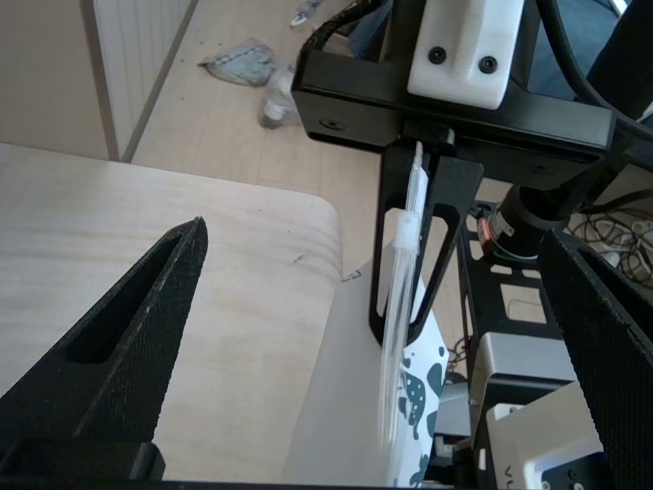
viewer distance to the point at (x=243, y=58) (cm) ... 158.8
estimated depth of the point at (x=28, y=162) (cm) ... 33.0
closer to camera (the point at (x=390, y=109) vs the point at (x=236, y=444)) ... point at (x=390, y=109)
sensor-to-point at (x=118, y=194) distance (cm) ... 33.1
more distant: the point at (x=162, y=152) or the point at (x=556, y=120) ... point at (x=162, y=152)
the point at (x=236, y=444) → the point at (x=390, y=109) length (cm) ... 19.8
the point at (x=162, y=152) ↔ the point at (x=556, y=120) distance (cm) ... 129.0
